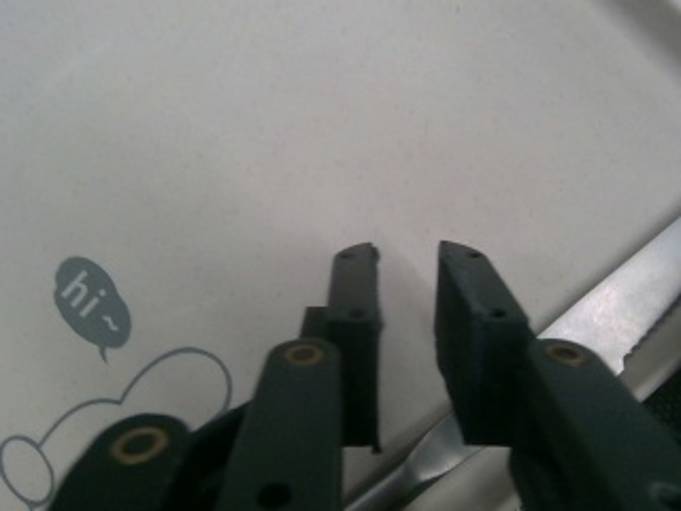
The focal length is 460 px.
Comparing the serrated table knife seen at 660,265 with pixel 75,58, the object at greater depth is pixel 75,58.
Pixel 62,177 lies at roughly 15.5 centimeters from the camera.
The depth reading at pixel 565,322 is 12.5 centimeters.
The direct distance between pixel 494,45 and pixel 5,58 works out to 16.4 centimeters.
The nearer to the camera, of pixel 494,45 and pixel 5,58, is pixel 494,45.
